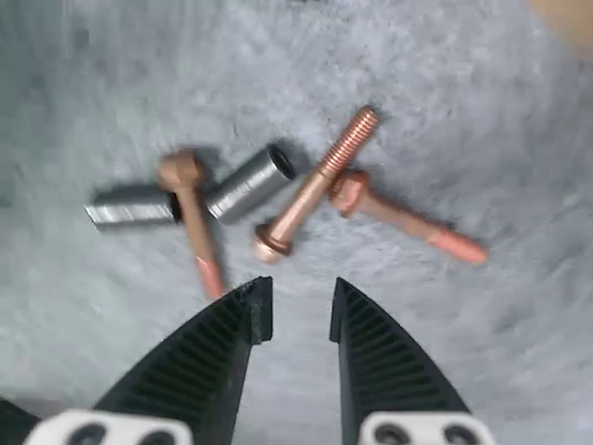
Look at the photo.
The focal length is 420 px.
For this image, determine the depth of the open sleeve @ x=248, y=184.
16.1 cm.
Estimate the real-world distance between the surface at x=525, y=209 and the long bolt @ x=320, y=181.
I get 9.0 cm.
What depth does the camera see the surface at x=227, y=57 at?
Its depth is about 15.4 cm.
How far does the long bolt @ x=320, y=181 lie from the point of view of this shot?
Somewhere near 16.5 cm.
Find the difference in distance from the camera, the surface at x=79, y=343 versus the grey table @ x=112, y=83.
Approximately 6.5 cm.
